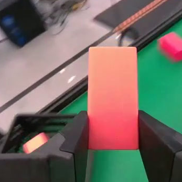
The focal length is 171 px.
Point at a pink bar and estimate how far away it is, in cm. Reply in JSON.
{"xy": [113, 98], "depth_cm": 9.9}
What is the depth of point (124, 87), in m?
0.100
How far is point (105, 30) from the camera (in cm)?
198.4
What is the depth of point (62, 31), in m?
2.210
